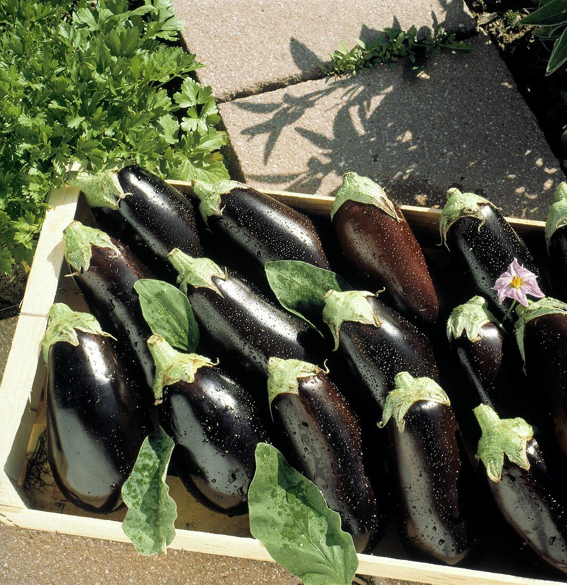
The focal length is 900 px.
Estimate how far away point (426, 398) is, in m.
0.793
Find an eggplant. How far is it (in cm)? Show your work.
Location: (89, 411)
Edges: (65, 304), (105, 512)
Apparent size = sqrt((105 - 65)**2 + (512 - 304)**2) = 212 px
Physical size ~ 19.2 cm
Distance = focal length * physical size / apparent size = 900 * 19.2 / 212 = 81.5 cm
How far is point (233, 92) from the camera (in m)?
1.261
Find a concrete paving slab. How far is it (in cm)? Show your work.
Location: (402, 134)
Edges: (227, 127), (545, 141)
Apparent size = sqrt((545 - 227)**2 + (141 - 127)**2) = 318 px
Physical size ~ 43.8 cm
Distance = focal length * physical size / apparent size = 900 * 43.8 / 318 = 124.0 cm
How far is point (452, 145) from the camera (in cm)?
123.5
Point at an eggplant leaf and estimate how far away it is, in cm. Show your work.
Location: (150, 496)
Edges: (147, 555), (153, 431)
Apparent size = sqrt((153 - 147)**2 + (555 - 431)**2) = 124 px
Physical size ~ 10.9 cm
Distance = focal length * physical size / apparent size = 900 * 10.9 / 124 = 79.1 cm
